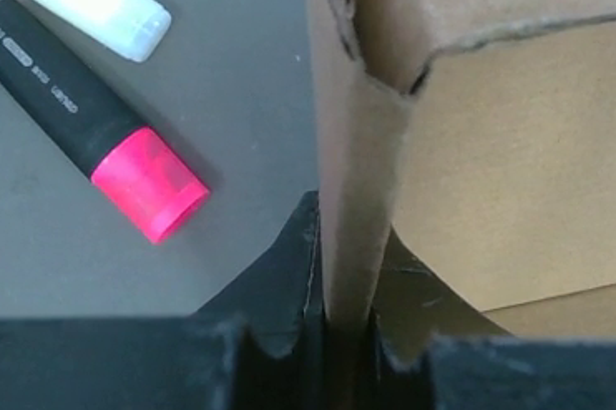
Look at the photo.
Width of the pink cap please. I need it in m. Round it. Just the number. 0.03
